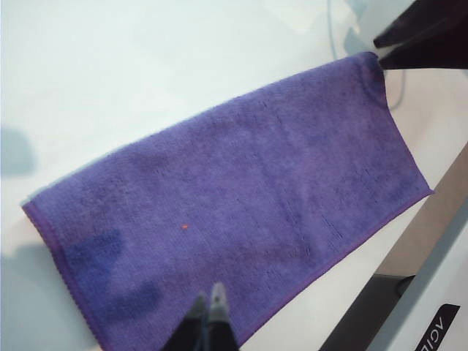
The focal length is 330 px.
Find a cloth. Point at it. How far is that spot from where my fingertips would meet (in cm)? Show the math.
Where the fingertips would meet: pixel (207, 309), depth ≈ 9.5 cm
Cloth: pixel (234, 197), depth ≈ 22.5 cm
Ahead = object depth − fingertip depth = 22.5 − 9.5 = 13.0 cm
Right of the fingertips ≈ 0.5 cm
Down from the fingertips ≈ -2.4 cm
Distance = √(ahead² + right² + down²) = √(13.0² + 0.5² + (-2.4)²) = 13.2 cm
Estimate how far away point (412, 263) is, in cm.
37.9
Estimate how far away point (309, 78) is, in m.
0.276
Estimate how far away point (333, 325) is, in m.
0.283
